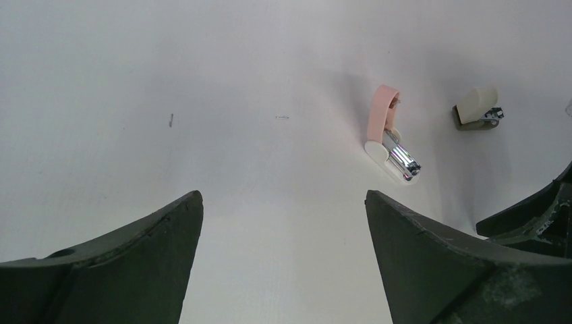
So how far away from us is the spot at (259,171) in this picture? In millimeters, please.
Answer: Maybe 262 mm.
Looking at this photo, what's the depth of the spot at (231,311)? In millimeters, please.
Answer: That's 227 mm.
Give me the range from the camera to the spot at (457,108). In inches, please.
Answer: 13 in or so.
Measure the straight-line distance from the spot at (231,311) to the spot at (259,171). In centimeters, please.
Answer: It comes to 12 cm.
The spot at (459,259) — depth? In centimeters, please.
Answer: 7 cm or so.
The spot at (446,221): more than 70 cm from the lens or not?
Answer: nope
